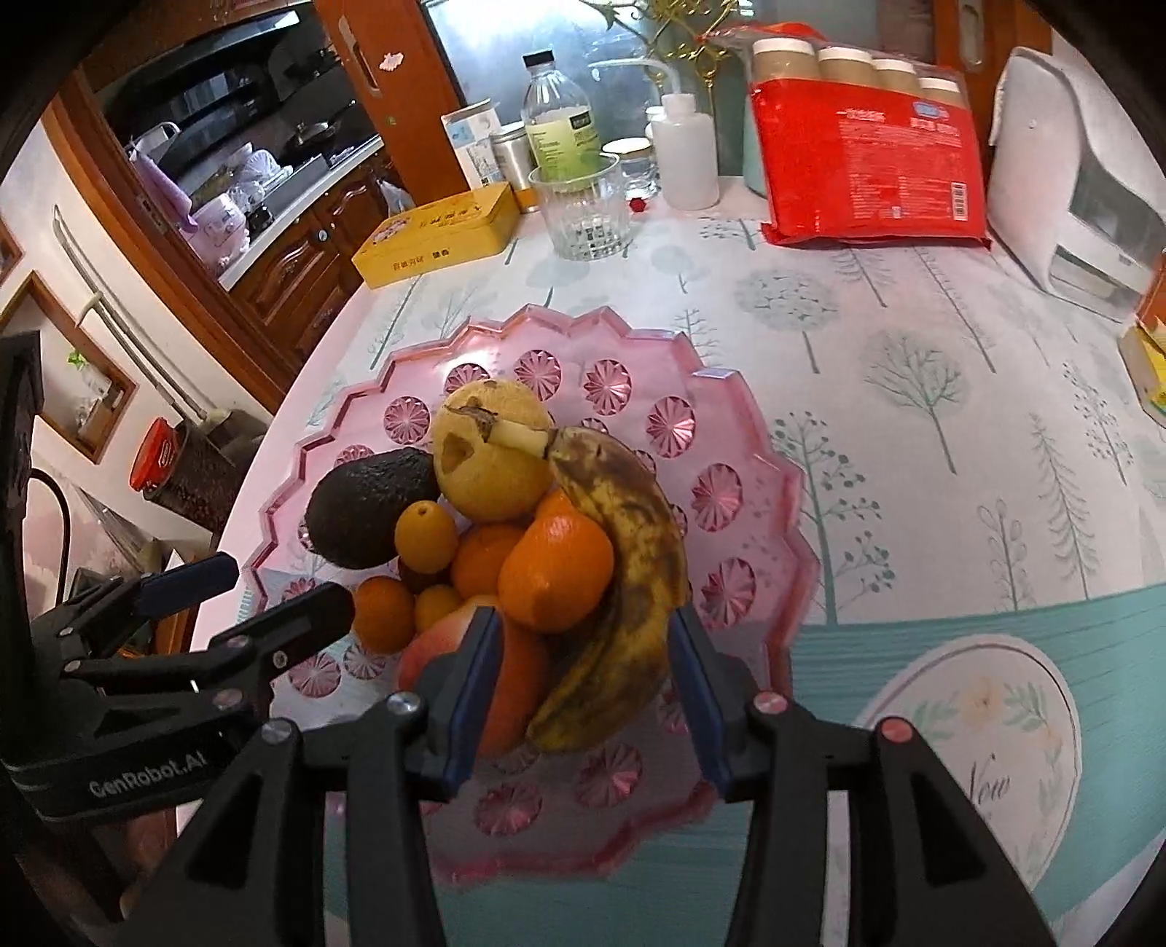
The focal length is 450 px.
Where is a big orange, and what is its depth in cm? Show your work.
Pixel: (557, 576)
Opposite edges: (523, 627), (591, 519)
Size in pixels = √((591 - 523)² + (627 - 519)²) = 128 px
True size ≈ 4.7 cm
Distance = focal length · true size / size in pixels = 450 · 4.7 / 128 = 16.5 cm
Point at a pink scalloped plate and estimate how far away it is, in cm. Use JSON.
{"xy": [729, 387], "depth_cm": 18.0}
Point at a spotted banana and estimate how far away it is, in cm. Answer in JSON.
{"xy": [634, 525], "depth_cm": 17.4}
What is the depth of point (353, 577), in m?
0.231
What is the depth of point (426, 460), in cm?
23.0
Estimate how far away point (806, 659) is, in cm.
18.5
